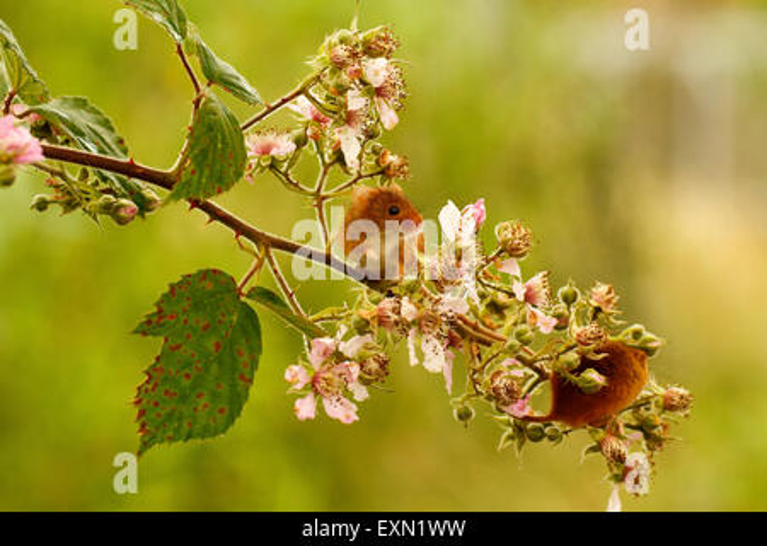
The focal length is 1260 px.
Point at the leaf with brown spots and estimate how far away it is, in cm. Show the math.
Location: (196, 360)
Opposite edges: (174, 441), (222, 272)
Apparent size = √((222 - 174)² + (441 - 272)²) = 176 px
Real size ≈ 5.9 cm
Distance = focal length × real size / apparent size = 1260 × 5.9 / 176 = 42.2 cm
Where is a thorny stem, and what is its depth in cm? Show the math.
Location: (200, 205)
Opposite edges: (43, 144), (374, 284)
Apparent size = √((374 - 43)² + (284 - 144)²) = 359 px
Real size ≈ 11.6 cm
Distance = focal length × real size / apparent size = 1260 × 11.6 / 359 = 40.7 cm
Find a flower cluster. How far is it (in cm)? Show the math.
Location: (512, 350)
Opposite edges: (362, 296), (686, 412)
Apparent size = √((686 - 362)² + (412 - 296)²) = 344 px
Real size ≈ 11.7 cm
Distance = focal length × real size / apparent size = 1260 × 11.7 / 344 = 42.9 cm
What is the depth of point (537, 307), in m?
0.439
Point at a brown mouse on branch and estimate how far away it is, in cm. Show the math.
Location: (604, 400)
Opposite edges: (525, 420), (646, 357)
Apparent size = √((646 - 525)² + (420 - 357)²) = 136 px
Real size ≈ 4.6 cm
Distance = focal length × real size / apparent size = 1260 × 4.6 / 136 = 42.6 cm
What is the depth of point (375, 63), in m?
0.435
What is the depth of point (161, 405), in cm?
42.2
